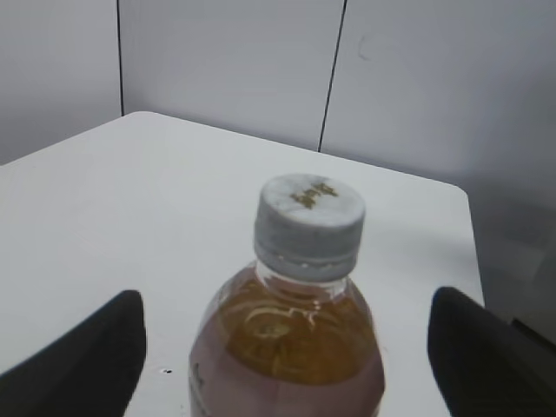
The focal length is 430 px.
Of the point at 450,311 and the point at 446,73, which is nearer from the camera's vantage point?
the point at 450,311

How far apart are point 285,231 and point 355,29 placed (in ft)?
1.86

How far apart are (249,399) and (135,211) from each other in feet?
1.31

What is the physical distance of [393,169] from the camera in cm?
67.8

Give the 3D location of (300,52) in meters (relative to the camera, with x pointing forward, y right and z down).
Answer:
(0.645, 0.033, -0.213)

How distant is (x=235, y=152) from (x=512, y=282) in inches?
18.88

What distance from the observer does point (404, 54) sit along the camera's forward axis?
1.971ft

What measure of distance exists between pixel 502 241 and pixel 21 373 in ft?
2.30

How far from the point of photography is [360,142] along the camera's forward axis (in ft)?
2.22

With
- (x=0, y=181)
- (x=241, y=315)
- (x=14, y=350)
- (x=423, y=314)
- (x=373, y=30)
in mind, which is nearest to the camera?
(x=241, y=315)

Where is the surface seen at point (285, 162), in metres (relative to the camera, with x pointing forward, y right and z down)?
(0.648, 0.011, -0.049)

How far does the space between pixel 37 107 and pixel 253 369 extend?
26.59 inches

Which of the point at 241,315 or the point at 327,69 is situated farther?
the point at 327,69

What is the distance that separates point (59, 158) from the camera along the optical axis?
0.57 meters

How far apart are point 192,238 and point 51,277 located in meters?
0.13

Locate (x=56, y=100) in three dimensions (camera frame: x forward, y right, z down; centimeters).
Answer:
(68.3, -35.1, -14.9)

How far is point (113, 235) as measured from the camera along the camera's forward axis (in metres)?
0.44

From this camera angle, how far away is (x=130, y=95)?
2.524 ft

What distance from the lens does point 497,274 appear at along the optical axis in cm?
68.2

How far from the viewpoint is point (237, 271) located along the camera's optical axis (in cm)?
41.3

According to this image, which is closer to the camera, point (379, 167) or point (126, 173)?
point (126, 173)

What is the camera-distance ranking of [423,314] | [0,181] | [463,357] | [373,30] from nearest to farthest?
[463,357]
[423,314]
[0,181]
[373,30]

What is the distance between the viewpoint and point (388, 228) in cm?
51.5
